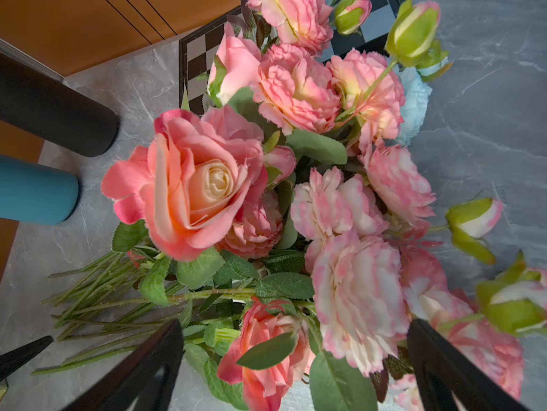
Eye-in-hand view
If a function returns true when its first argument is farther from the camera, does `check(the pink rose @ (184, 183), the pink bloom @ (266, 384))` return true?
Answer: No.
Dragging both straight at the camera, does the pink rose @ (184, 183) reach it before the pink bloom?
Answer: Yes.
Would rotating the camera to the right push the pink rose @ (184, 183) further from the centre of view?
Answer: Yes.
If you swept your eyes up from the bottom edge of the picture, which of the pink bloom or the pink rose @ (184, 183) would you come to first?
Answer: The pink bloom.
